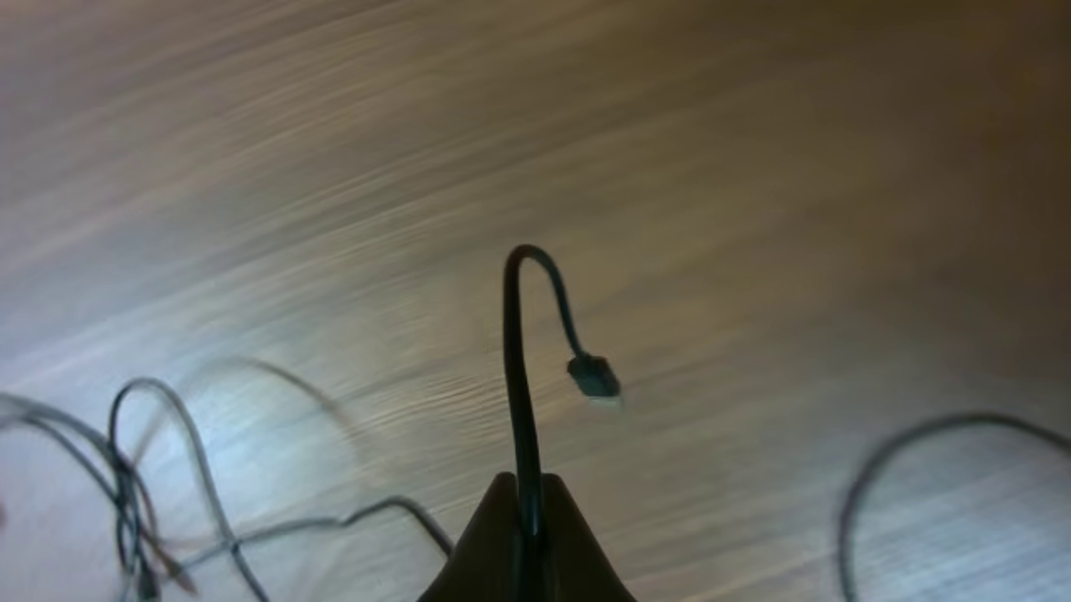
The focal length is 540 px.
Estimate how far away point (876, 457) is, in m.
0.296
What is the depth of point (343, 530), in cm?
30.9
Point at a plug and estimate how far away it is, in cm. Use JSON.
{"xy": [589, 368], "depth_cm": 30.8}
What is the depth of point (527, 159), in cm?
32.0
